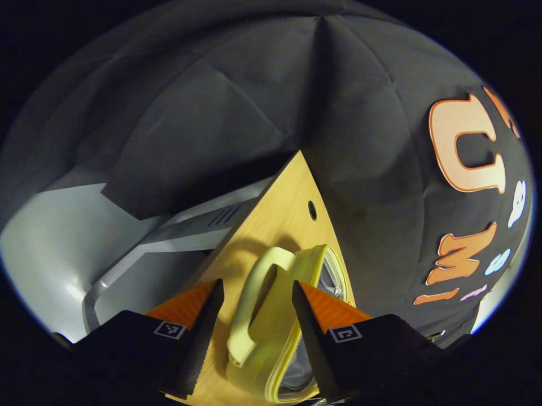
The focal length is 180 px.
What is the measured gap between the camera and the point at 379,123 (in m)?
0.382

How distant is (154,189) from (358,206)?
81.3 centimetres

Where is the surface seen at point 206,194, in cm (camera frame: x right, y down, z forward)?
(-25.8, -4.1, 69.7)

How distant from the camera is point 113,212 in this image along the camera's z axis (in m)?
0.694

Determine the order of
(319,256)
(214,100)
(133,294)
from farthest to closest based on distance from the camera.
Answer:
(133,294)
(214,100)
(319,256)

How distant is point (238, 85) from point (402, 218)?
0.710m

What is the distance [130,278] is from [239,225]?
88.9 cm

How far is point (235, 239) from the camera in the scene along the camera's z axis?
0.617 feet

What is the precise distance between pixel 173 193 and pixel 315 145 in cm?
59.9

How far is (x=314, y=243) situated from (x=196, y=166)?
49.5 centimetres

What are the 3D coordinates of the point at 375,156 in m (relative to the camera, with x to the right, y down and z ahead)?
(0.307, -0.154, 0.448)

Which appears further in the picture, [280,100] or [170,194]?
[170,194]

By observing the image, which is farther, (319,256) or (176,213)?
(176,213)

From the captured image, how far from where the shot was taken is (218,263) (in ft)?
0.513

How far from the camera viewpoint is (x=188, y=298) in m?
0.098

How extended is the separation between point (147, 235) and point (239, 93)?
2.893 feet

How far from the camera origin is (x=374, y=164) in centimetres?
46.5

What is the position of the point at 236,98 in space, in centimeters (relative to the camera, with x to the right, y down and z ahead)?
(-9.8, -35.3, 44.8)

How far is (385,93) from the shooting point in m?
0.316

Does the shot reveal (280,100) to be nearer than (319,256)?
No

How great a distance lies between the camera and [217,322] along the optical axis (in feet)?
0.406

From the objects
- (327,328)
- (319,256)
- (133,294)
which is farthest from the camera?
(133,294)

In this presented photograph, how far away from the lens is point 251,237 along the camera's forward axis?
0.213 metres
